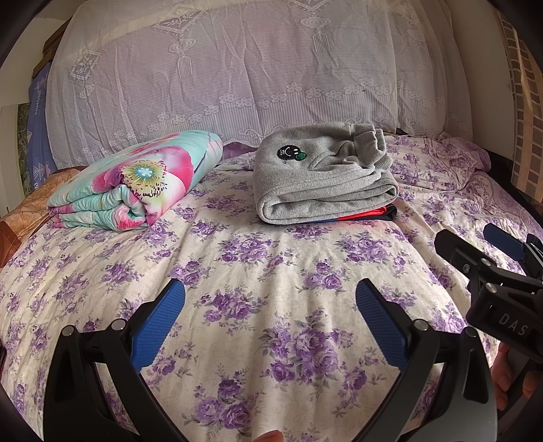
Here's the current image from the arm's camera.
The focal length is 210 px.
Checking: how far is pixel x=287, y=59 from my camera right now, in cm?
49.8 cm from the camera.
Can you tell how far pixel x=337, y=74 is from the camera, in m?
0.488 m, roughly.
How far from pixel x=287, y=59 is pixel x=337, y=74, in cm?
roughly 16.1 cm
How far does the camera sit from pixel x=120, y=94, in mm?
Maybe 510 mm.
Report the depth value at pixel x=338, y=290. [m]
0.203 m, roughly.
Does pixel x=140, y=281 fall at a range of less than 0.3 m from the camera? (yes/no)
yes
